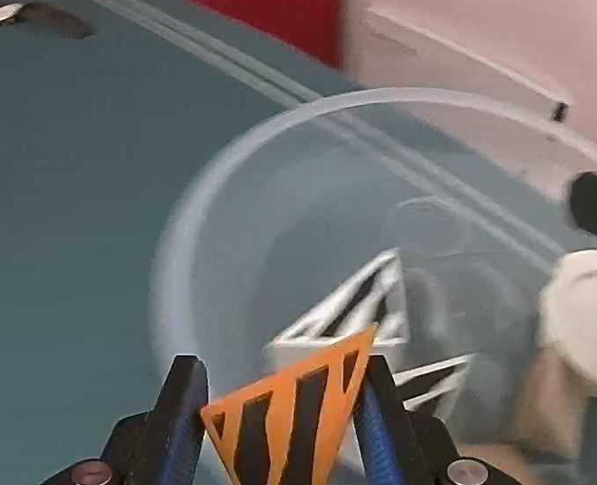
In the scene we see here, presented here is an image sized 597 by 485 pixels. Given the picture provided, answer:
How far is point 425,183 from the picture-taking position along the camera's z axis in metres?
0.267

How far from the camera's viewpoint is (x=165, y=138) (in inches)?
11.31

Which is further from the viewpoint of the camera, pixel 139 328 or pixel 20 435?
pixel 139 328

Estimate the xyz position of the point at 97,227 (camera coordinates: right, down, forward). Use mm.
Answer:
(-92, -7, 240)

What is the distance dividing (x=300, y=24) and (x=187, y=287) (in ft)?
2.742

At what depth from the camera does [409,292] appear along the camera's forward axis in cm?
21.9

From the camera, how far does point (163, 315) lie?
6.73 inches

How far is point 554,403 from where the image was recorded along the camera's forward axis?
168 millimetres

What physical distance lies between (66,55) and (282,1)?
22.81 inches

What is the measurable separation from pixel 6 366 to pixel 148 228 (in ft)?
0.292

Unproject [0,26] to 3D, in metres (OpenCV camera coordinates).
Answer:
(-0.254, -0.184, 0.389)

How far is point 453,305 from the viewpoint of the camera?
0.216 meters

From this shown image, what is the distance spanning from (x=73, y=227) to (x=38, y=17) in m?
0.260

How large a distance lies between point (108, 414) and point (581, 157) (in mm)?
244

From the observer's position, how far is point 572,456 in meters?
0.170

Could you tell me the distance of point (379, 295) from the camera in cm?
18.1

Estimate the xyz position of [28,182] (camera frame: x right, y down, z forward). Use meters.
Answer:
(-0.140, -0.030, 0.259)

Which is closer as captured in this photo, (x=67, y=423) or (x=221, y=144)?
(x=67, y=423)

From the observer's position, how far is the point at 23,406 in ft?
0.580

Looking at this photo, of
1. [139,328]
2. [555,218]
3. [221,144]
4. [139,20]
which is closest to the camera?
[139,328]

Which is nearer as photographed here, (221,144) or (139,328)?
(139,328)

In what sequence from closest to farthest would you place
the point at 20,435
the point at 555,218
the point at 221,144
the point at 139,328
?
the point at 20,435 < the point at 139,328 < the point at 555,218 < the point at 221,144

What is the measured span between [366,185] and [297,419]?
176mm
